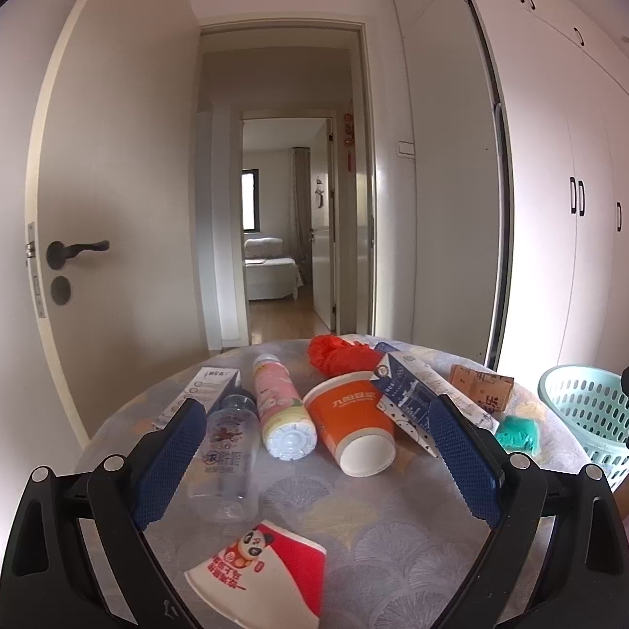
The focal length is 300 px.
Is the orange cup small enough across to fit a 4 cm opening? Yes or no?
=> No
Find the distance between the orange cup at [351, 427] and the table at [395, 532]. (Unit: centimeters) Digits only.
=> 10.2
how far away is the orange cup from the camera in this shot
(Unit: centimeters) Digits only.
=> 25.1
